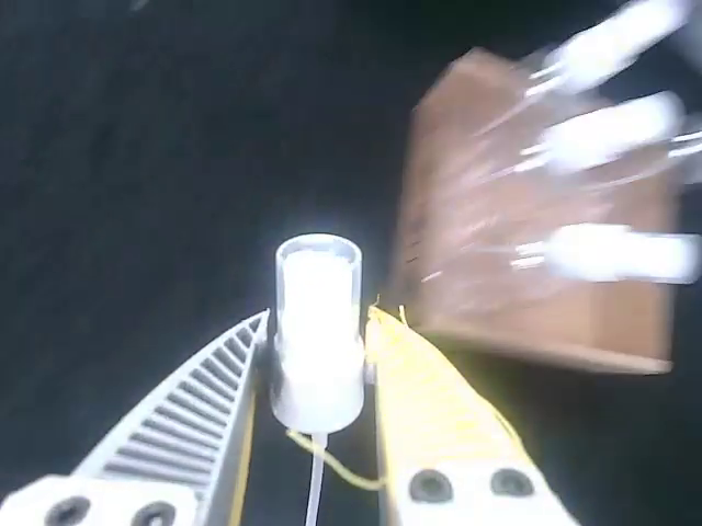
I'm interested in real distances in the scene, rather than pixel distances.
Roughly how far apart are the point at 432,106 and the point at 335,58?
0.237 ft

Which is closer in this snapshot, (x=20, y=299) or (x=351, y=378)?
(x=351, y=378)

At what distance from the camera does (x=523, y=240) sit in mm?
336

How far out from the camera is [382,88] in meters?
0.34

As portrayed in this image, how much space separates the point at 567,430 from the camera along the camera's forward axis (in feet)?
1.03

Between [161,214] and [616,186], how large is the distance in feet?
0.98

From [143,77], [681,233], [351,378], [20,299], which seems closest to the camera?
[351,378]

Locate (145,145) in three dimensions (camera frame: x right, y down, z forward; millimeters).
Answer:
(-112, -64, 288)

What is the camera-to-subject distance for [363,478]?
27.6 cm

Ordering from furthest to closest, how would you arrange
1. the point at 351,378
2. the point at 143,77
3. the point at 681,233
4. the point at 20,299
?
the point at 681,233 → the point at 143,77 → the point at 20,299 → the point at 351,378

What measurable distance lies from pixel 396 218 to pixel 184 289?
13.6 cm

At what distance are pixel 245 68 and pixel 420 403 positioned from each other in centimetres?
27.0

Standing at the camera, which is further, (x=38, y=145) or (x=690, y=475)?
(x=690, y=475)

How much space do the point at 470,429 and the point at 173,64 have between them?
0.29 meters

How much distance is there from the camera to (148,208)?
280 mm

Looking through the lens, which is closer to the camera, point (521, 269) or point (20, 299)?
point (20, 299)

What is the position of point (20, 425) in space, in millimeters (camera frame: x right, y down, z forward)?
(-155, 82, 241)

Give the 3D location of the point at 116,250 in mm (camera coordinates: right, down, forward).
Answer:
(-121, -3, 271)

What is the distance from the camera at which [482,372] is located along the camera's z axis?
0.31 m

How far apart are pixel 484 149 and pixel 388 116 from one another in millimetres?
66

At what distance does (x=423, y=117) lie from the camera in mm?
335

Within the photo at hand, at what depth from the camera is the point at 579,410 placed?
1.046 ft

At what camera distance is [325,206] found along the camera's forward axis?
307 millimetres
